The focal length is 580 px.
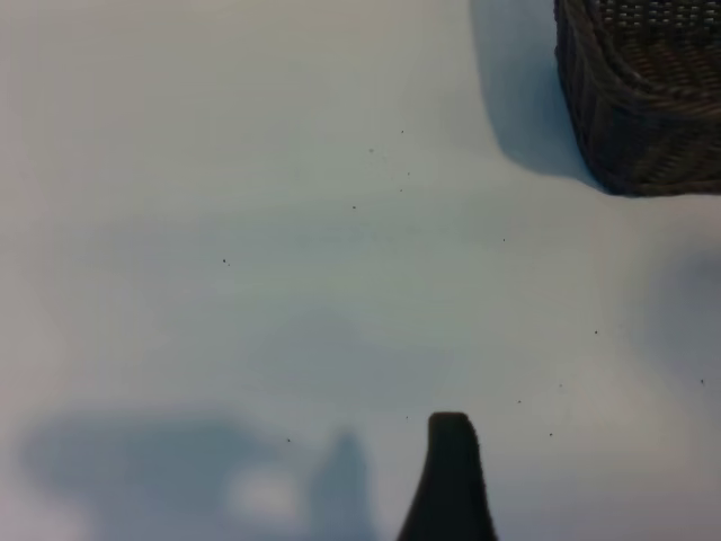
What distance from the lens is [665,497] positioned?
30.1 centimetres

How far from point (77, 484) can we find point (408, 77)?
0.339m

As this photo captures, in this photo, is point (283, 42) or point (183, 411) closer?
point (183, 411)

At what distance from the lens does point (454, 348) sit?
334 millimetres

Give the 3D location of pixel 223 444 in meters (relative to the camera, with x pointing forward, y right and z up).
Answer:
(0.301, -0.074, -0.097)

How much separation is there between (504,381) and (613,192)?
161mm

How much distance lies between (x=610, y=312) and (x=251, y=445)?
0.725 ft

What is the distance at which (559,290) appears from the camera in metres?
0.358

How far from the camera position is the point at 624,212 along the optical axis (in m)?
0.390

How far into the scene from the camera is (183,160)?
0.390 metres

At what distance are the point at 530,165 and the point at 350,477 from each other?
0.240 meters

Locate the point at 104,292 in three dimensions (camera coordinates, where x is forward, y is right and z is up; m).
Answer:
(0.339, -0.152, -0.021)

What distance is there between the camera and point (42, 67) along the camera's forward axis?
42.4 centimetres

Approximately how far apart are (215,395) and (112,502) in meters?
0.068

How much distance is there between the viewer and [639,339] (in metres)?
0.344

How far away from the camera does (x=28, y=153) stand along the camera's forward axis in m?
0.385

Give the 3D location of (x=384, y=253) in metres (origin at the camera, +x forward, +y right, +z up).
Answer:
(0.363, 0.011, 0.002)

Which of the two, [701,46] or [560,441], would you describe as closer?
[560,441]

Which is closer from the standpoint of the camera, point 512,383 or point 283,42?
point 512,383

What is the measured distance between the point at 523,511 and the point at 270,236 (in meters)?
0.210

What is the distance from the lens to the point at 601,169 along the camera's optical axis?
1.275 feet
